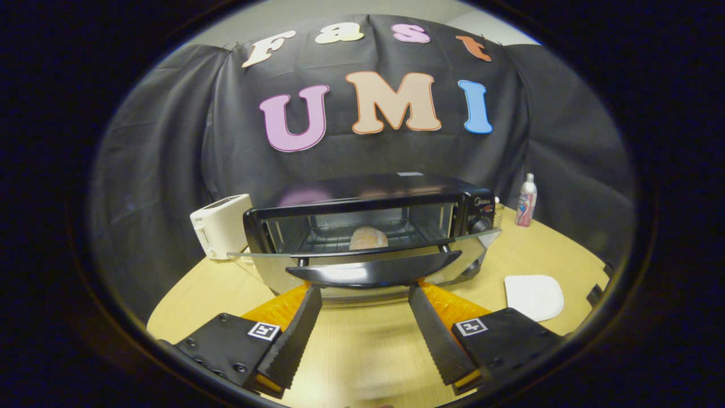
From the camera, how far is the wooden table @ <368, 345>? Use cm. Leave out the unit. 19.0
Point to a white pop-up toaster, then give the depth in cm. <220, 226>, 37.4 cm
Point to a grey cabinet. no grey cabinet in this image
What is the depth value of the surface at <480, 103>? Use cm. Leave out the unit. 58.0
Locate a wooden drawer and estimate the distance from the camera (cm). no wooden drawer visible
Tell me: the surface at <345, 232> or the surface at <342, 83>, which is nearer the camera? surface at <345, 232>
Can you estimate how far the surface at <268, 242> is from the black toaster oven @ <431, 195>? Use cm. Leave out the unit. 21.4
